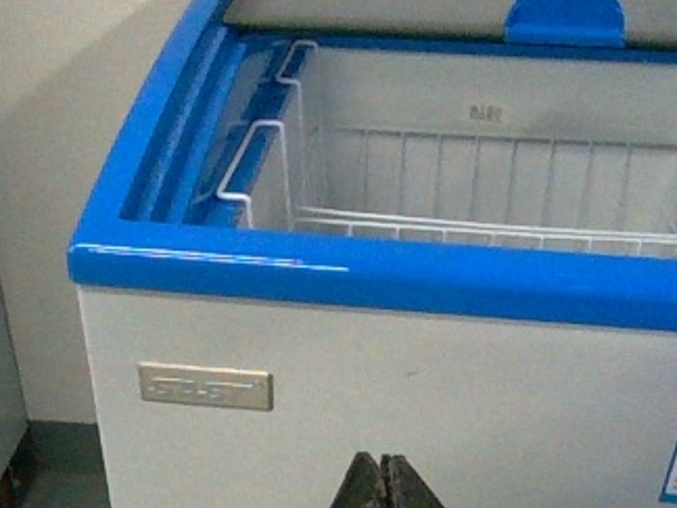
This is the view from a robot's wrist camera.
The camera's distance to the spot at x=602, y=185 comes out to 928 millimetres.
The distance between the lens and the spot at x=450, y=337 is 395 millimetres.
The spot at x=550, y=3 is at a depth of 597 millimetres.
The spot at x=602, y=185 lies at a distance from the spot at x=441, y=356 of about 592 millimetres.
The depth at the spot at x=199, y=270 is 388 millimetres.
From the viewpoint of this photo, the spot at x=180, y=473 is 454 millimetres away.
